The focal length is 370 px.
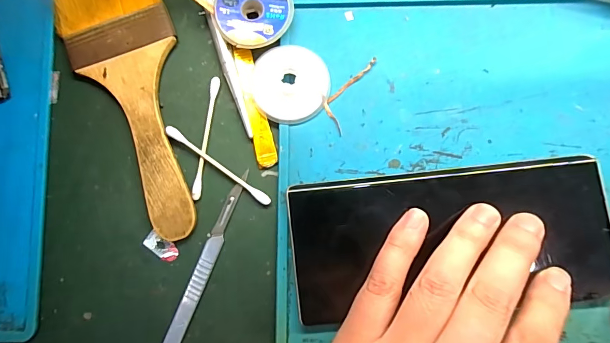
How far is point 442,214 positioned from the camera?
0.652 feet

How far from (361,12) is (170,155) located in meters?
0.138

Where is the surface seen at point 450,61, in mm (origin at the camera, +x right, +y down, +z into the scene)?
(82, -62, 217)

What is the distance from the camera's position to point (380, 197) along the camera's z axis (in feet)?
0.656

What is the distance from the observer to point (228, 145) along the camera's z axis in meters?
0.209

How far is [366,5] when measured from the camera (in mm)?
218

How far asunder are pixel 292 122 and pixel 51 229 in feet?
0.494

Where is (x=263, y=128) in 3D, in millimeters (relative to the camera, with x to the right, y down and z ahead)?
(-24, -25, 211)

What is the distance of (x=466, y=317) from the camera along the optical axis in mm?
164

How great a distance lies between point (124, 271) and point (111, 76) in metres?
0.112

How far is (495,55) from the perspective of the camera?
8.61 inches

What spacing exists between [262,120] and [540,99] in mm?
154

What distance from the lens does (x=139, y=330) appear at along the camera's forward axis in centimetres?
19.9

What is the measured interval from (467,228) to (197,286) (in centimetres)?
14.2

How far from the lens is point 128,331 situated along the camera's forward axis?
0.199m

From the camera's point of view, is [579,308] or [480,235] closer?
[480,235]

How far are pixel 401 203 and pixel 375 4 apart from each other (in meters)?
0.114

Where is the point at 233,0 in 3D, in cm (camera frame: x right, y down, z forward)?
(-4.1, -9.7, 20.6)

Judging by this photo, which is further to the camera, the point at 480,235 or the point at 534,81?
the point at 534,81

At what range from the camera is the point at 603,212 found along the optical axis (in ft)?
0.665

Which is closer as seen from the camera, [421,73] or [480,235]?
[480,235]
